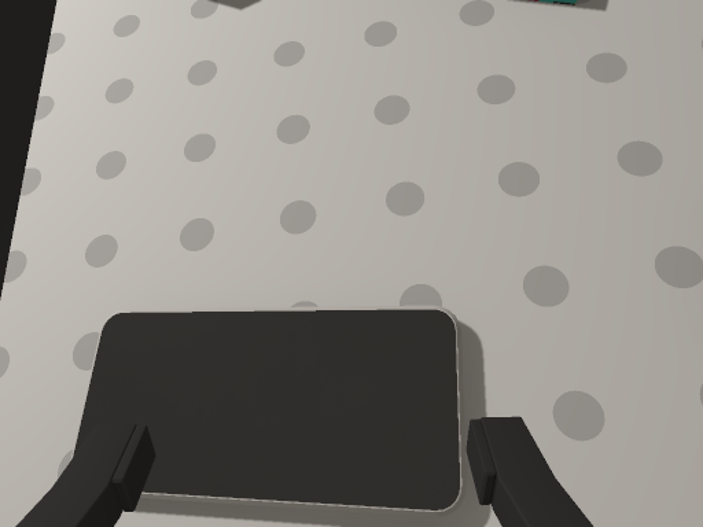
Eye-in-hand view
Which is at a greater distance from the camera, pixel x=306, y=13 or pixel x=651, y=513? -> Pixel x=306, y=13.
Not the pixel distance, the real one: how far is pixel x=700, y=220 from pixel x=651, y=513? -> 4.1 inches.
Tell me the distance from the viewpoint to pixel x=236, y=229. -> 8.9 inches.
